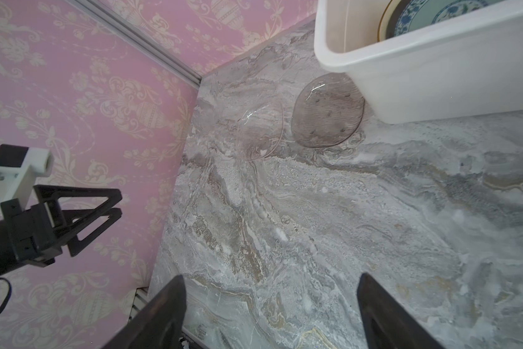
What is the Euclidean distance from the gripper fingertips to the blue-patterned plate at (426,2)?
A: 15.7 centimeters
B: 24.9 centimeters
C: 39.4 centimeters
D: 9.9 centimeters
C
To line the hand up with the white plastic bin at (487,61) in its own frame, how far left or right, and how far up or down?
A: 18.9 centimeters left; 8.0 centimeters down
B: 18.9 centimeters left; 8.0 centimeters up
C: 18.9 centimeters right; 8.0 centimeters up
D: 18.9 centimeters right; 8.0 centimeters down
C
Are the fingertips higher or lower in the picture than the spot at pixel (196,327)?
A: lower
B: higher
B
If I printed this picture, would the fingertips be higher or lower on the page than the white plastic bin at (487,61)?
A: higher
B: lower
B
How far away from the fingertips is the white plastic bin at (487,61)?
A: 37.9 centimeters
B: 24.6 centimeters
B
